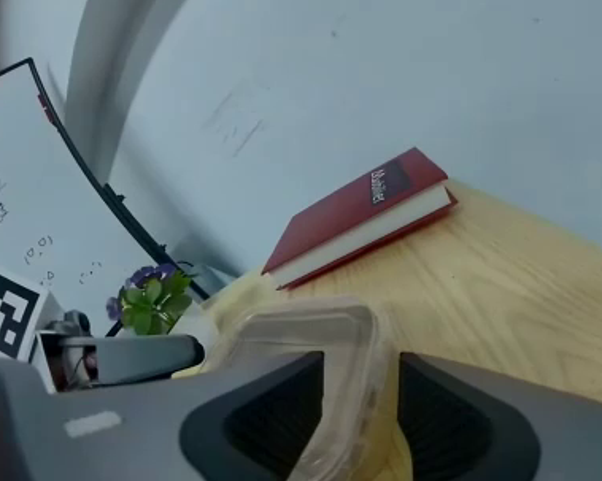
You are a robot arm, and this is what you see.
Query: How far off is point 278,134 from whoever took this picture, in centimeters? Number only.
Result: 51.9
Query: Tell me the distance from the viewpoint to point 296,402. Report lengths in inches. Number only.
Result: 3.5
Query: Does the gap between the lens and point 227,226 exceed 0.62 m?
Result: Yes
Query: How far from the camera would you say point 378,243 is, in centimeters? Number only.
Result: 27.3
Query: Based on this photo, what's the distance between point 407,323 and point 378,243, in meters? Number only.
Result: 0.124
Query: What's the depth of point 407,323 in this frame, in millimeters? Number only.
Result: 165
